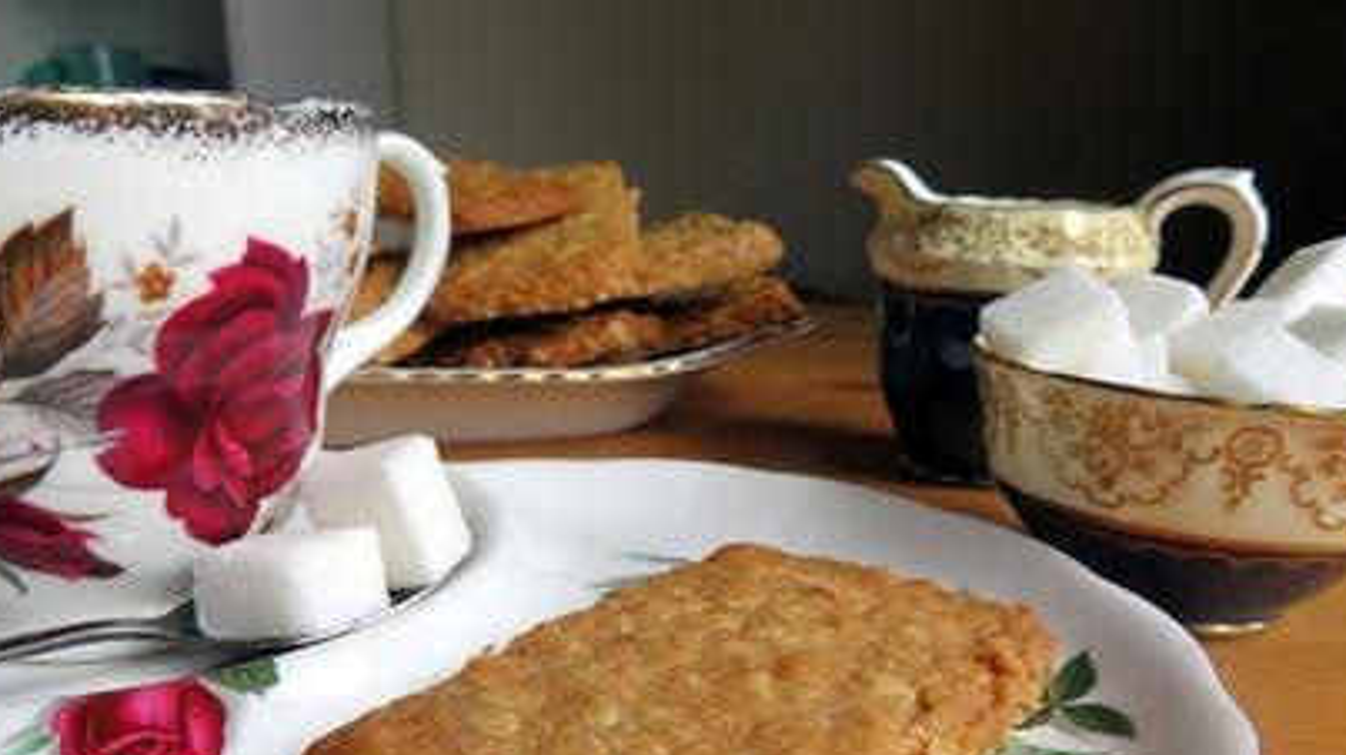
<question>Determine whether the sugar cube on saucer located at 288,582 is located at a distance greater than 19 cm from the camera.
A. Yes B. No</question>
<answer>A</answer>
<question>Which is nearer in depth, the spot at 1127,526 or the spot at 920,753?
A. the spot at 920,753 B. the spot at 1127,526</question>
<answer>A</answer>
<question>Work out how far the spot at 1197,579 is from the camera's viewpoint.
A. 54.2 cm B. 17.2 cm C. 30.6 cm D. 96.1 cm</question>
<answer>C</answer>
